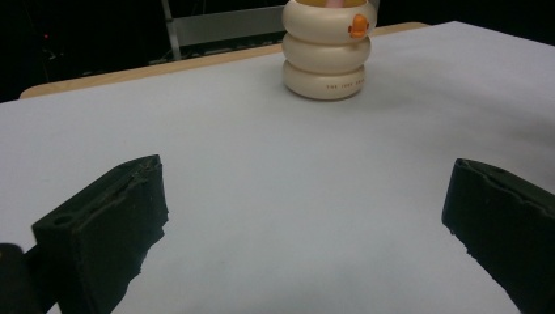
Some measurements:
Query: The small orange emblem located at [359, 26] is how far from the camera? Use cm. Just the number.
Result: 28.0
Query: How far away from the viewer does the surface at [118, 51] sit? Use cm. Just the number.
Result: 155.3
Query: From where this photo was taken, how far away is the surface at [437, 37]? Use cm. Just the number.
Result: 52.2
